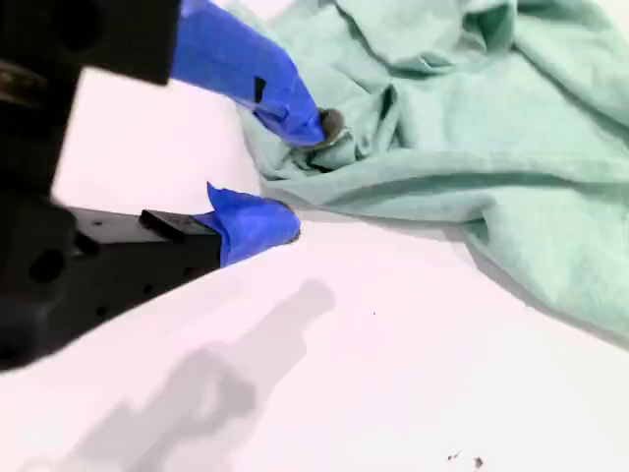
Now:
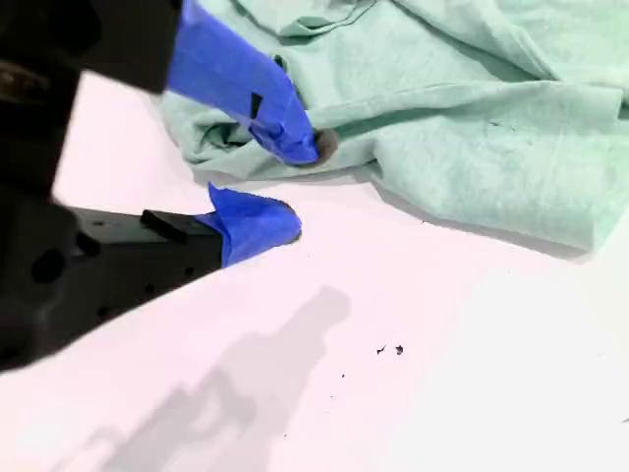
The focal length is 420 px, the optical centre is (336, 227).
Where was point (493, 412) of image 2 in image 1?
out of view
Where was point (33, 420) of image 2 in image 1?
[24, 450]
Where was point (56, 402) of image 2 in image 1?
[55, 435]
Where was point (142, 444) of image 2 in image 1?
out of view
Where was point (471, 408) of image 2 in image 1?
out of view
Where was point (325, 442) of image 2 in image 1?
out of view
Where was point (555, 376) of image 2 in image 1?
out of view
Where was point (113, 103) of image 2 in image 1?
[214, 110]
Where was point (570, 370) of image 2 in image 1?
out of view
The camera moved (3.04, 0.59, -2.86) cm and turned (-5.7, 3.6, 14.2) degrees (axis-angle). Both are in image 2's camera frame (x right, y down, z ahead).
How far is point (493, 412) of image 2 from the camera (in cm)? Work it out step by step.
Match in image 1: out of view, so can't triangulate
Depth ≈ 13.4 cm
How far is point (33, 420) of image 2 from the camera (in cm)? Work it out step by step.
Match in image 1: (24, 450)
Lens distortion: too large to triangulate
Depth ≈ 17.6 cm
